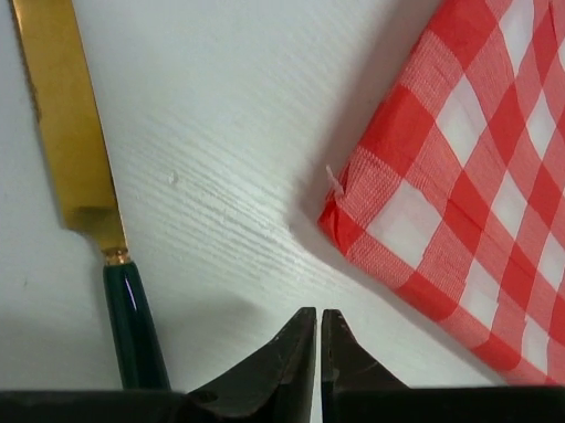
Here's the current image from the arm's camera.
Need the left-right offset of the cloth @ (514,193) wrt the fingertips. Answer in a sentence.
The sideways correction needed to align the end effector with the cloth is 9.8cm right.
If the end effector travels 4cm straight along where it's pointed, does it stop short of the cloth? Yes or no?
yes
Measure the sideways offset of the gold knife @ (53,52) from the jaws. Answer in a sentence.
To be in line with the gold knife, the fingertips should slide 7.3cm left.
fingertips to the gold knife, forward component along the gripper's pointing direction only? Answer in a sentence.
The along-axis distance from the fingertips to the gold knife works out to 3.9cm.
